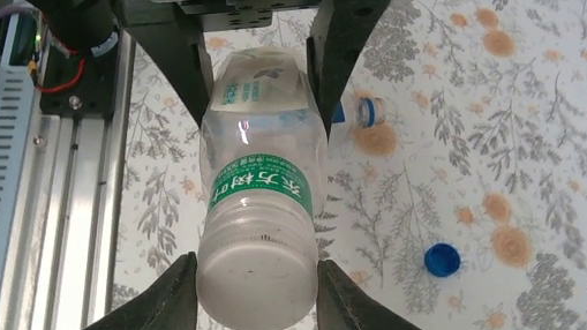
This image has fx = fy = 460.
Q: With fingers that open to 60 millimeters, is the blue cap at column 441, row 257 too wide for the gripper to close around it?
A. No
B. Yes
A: A
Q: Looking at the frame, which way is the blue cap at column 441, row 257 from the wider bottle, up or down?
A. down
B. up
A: A
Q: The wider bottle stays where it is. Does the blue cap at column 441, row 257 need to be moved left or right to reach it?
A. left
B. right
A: A
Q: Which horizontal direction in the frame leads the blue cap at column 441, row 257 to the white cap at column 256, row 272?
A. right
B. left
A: B
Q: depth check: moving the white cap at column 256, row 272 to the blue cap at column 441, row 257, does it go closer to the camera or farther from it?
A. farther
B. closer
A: A
